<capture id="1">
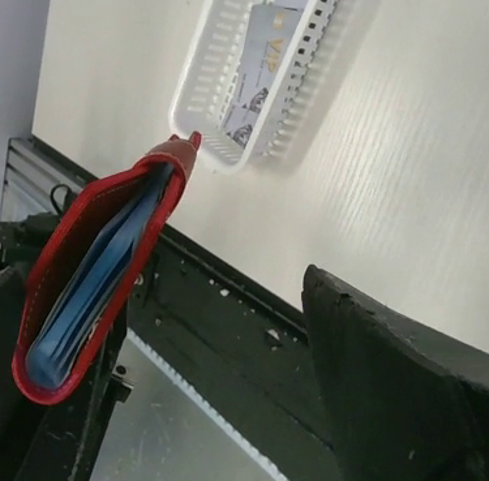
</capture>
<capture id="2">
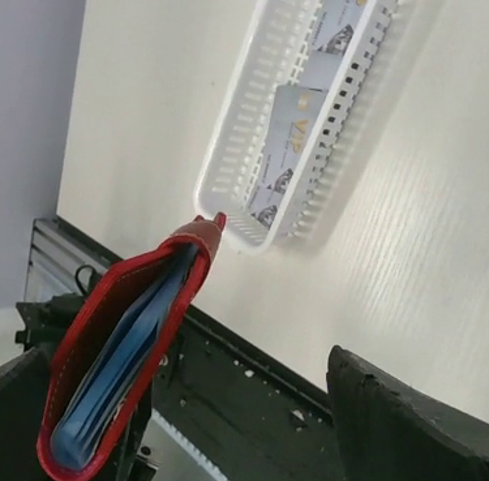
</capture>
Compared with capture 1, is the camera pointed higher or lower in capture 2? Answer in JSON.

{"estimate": "higher"}

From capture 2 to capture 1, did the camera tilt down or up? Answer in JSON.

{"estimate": "down"}

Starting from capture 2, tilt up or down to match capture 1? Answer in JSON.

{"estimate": "down"}

